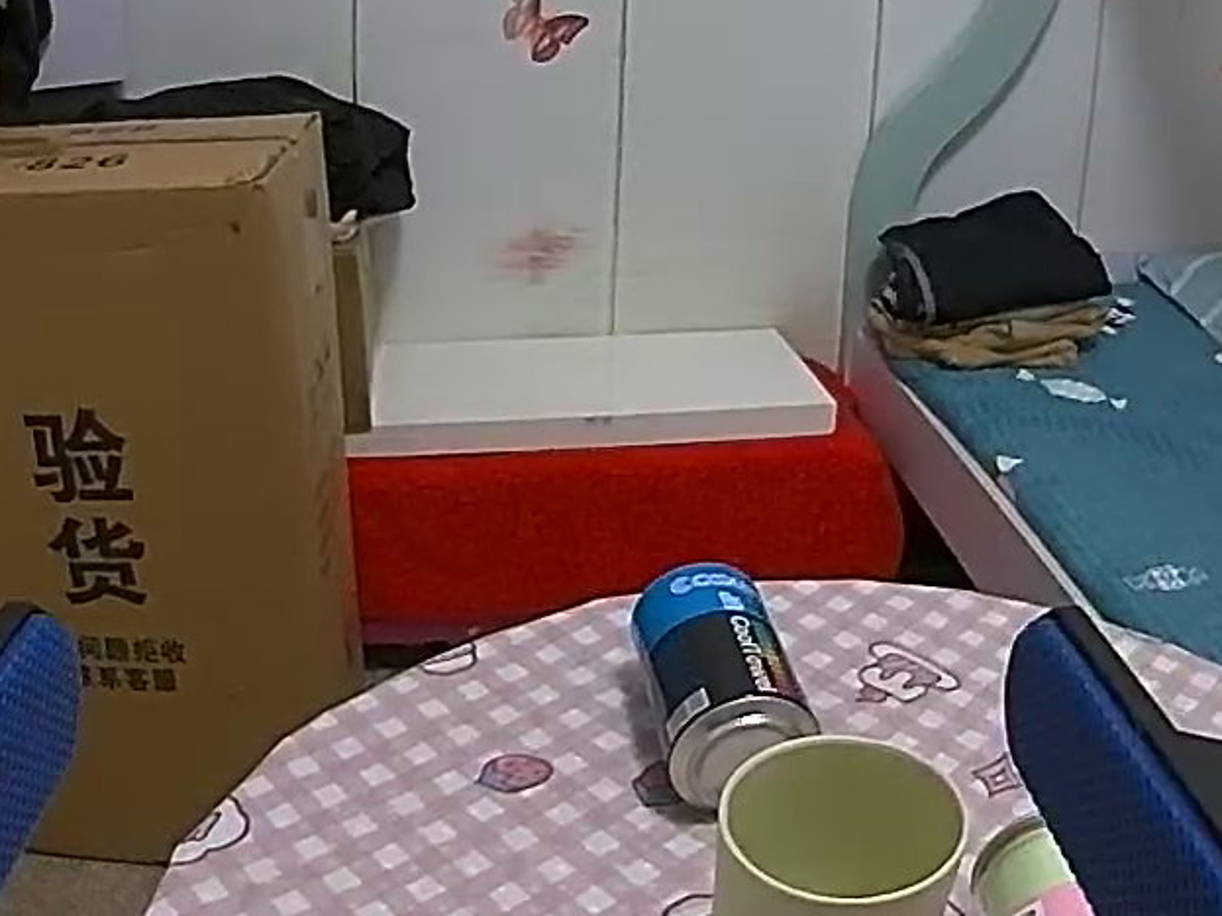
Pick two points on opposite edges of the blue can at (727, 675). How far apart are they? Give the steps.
Actual span ~ 5.9 cm
Endpoints: (655, 707), (785, 651)
Apparent span = sqrt((785 - 655)**2 + (707 - 651)**2) = 142 px
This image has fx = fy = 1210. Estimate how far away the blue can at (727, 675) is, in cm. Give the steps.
Distance = focal length * actual span / apparent span = 1210 * 5.9 / 142 = 50.3 cm
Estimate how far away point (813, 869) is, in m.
0.37
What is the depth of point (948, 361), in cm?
163.5
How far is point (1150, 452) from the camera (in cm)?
136.8
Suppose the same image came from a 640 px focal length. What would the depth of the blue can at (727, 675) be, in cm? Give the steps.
Distance = focal length * actual span / apparent span = 640 * 5.9 / 142 = 26.6 cm
